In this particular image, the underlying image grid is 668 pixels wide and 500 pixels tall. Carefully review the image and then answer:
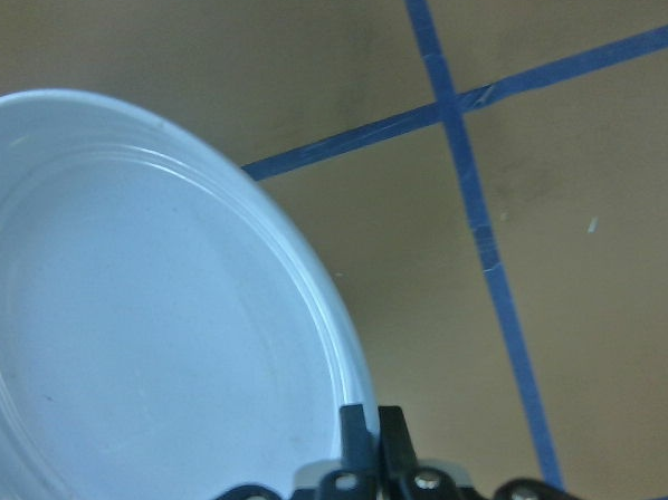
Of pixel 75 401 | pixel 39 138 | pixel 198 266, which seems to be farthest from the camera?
pixel 39 138

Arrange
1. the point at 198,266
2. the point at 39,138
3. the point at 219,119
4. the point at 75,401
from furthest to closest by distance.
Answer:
the point at 219,119, the point at 39,138, the point at 75,401, the point at 198,266

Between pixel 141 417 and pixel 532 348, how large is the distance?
19.1cm

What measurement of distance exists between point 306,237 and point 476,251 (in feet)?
0.287

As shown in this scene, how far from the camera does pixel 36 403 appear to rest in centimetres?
21.6

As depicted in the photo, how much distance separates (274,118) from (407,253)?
0.318ft

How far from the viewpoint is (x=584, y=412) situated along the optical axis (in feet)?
0.893

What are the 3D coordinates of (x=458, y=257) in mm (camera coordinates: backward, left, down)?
(-266, -64, 4)

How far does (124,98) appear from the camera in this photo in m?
0.271

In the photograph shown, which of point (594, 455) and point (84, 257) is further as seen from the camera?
point (594, 455)

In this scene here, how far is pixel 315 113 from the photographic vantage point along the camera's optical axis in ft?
0.855

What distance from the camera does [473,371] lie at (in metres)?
0.276

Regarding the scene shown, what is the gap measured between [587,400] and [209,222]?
0.217 m

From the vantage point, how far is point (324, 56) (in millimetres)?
255

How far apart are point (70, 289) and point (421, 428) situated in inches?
7.53

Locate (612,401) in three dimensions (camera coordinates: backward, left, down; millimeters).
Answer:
(-269, -145, 79)

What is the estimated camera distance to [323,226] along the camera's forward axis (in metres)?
0.271

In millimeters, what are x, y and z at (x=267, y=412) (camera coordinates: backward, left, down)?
(-193, 25, 61)

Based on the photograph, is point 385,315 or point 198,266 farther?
point 385,315

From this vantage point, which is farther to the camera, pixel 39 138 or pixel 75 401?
pixel 39 138

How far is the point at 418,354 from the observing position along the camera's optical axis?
27.8 centimetres

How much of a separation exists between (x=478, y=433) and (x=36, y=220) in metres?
0.237

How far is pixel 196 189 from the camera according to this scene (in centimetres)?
17.3
